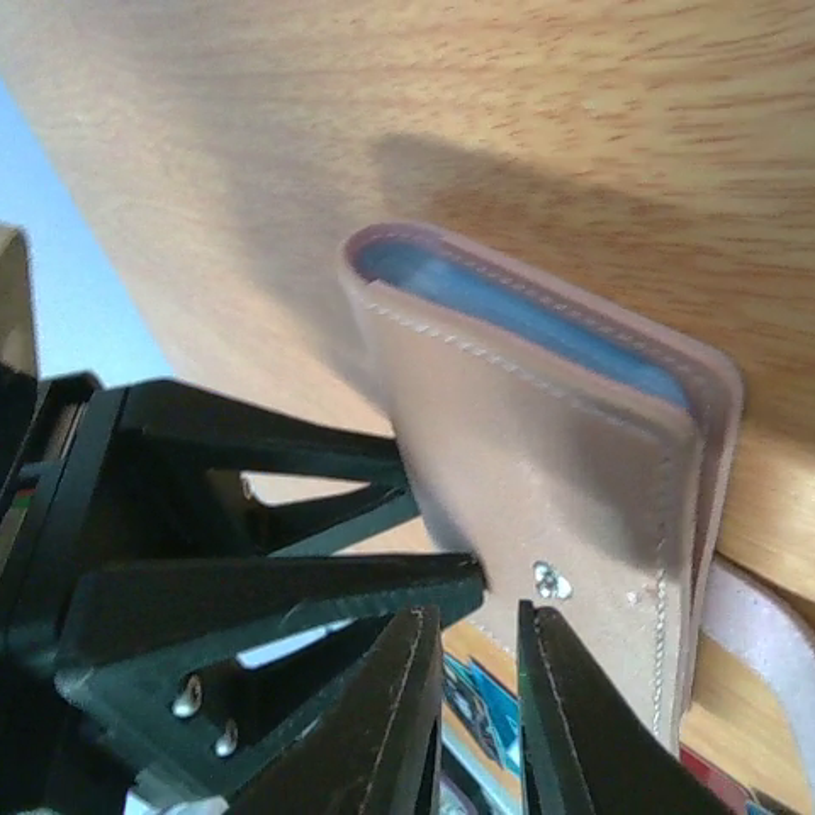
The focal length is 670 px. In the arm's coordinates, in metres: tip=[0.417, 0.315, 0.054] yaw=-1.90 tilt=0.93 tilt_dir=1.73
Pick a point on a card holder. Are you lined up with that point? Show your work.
Card holder: at (567, 425)
Going straight down, the gripper lands at: (585, 552)
Offset right in the image ≈ -0.007 m
Offset up in the image ≈ 0.025 m
Image right, in the arm's axes = (cos(yaw), sin(yaw)) = (cos(-1.90), sin(-1.90)) = (-0.323, -0.946)
Image up, in the arm's axes = (-sin(yaw), cos(yaw)) = (0.946, -0.323)
Move = offset right * image right + offset up * image up = -0.007 * (-0.323, -0.946) + 0.025 * (0.946, -0.323) = (0.026, -0.001) m
Goal = tip + move = (0.417, 0.315) + (0.026, -0.001) = (0.443, 0.314) m
Distance to move = sqrt(0.026^2 + (-0.001)^2) = 0.026 m
Lined up (within 0.02 m)? 0.026 >= 0.02, so no
